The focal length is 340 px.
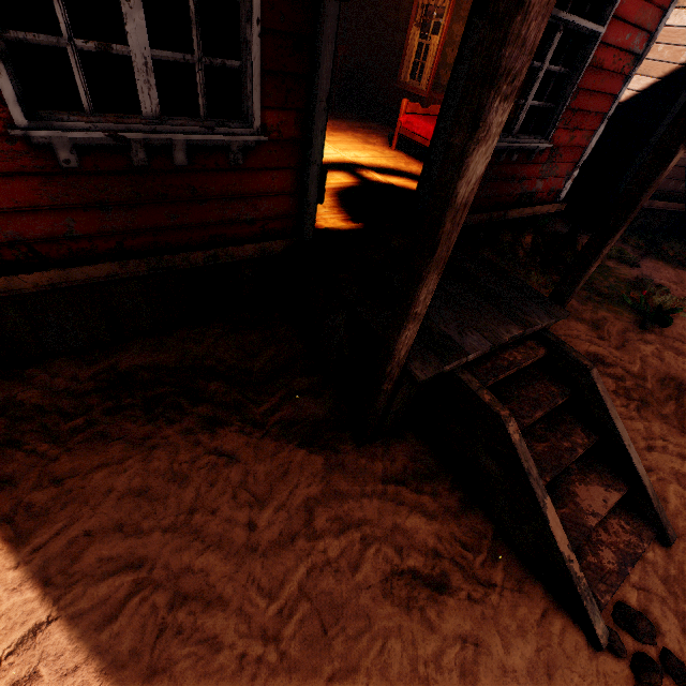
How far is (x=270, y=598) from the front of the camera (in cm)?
204

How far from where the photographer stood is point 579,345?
159 inches

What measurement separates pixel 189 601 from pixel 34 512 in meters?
1.16

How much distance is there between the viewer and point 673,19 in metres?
5.55

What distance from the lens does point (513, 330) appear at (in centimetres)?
284

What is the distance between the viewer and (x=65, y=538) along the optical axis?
2092mm

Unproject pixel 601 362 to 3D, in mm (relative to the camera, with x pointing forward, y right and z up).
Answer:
(3961, 2989, -229)

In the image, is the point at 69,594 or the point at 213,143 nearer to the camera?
the point at 69,594

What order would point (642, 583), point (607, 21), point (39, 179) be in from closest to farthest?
point (39, 179) < point (642, 583) < point (607, 21)

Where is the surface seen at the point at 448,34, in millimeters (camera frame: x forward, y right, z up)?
(6473, 1992, 5815)

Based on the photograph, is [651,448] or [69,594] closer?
[69,594]

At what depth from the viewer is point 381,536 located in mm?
2402

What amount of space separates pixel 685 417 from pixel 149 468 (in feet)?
17.0

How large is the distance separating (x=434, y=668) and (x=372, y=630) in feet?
1.25

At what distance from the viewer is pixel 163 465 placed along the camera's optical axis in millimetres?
2504

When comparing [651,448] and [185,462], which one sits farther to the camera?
[651,448]

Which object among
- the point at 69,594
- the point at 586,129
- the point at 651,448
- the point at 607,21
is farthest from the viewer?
the point at 586,129

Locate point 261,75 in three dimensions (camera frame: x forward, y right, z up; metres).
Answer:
(2.38, -0.57, 1.86)

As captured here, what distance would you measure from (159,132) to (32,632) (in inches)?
115

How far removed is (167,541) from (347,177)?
4648mm

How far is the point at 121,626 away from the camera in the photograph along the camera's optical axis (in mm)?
1845

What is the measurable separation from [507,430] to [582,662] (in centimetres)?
140

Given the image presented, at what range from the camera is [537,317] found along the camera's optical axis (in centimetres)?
307
